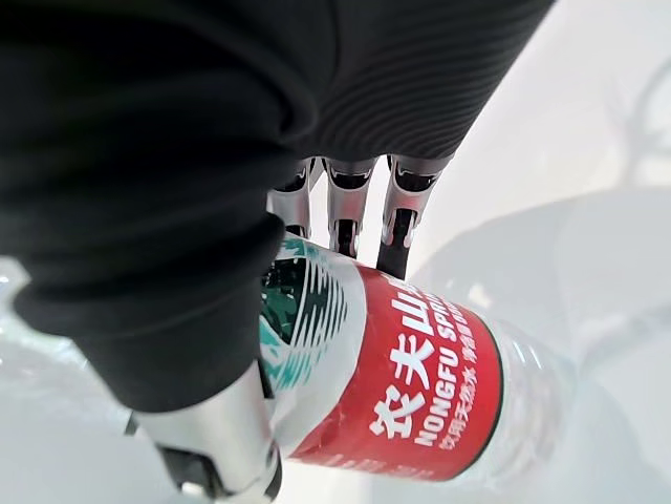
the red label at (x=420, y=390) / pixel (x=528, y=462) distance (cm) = 8
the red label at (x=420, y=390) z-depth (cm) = 10
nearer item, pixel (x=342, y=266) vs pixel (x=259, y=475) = pixel (x=259, y=475)
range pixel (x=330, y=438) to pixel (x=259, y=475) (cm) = 2
